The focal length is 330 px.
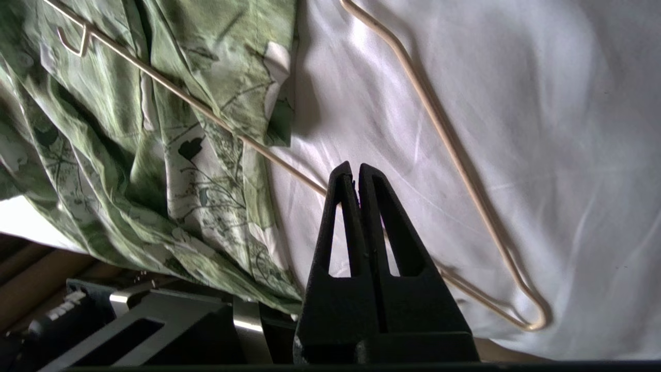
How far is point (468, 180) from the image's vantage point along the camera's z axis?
0.16 m

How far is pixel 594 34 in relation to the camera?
0.381 ft

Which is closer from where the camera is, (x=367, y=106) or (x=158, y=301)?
(x=367, y=106)

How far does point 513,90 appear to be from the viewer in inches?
5.36

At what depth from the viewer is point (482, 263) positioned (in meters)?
0.19

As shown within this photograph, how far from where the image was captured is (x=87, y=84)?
0.25 meters

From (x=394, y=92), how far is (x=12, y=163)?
45.5cm

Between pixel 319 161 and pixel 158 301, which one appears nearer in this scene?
pixel 319 161

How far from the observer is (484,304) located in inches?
8.14

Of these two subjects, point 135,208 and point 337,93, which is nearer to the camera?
point 337,93

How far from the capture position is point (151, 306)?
1.663ft

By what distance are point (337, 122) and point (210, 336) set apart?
38.6 centimetres

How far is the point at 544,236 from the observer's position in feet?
0.54

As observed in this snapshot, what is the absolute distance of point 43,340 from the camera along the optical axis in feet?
1.95

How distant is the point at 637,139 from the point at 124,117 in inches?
12.32

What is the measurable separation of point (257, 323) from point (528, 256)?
1.080 ft

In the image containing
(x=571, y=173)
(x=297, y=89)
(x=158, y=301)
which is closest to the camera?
(x=571, y=173)

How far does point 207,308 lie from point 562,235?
1.440 ft

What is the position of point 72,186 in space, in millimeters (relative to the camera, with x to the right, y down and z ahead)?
(-280, 0, 354)

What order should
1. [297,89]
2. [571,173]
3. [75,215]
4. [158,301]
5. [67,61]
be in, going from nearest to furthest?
1. [571,173]
2. [297,89]
3. [67,61]
4. [75,215]
5. [158,301]

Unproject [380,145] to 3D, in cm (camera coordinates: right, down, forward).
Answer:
(2.7, -2.2, 17.9)

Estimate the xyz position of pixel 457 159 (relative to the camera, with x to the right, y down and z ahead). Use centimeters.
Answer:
(6.1, -1.3, 16.0)

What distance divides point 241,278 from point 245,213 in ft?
0.31
